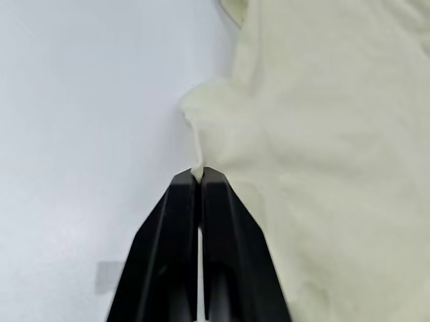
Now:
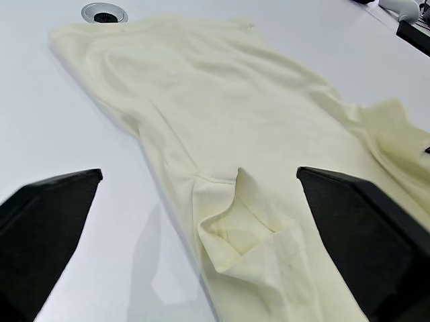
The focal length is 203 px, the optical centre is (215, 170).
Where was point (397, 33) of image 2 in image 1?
out of view
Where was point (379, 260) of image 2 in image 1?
on the gripper
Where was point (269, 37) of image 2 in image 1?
out of view
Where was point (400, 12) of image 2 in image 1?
out of view
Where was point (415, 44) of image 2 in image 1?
out of view
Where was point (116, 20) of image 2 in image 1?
out of view
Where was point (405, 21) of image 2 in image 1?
out of view
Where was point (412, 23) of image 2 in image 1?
out of view
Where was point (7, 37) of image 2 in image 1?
out of view
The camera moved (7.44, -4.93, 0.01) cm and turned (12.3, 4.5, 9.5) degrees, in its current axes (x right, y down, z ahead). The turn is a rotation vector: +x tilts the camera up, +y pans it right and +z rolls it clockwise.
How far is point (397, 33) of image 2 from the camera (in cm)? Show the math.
Same point in image 1: out of view, so can't triangulate
Depth ~ 55.7 cm
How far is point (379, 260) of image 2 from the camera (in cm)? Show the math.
Same point in image 1: it moves with the camera, so can't triangulate
Depth ~ 5.6 cm
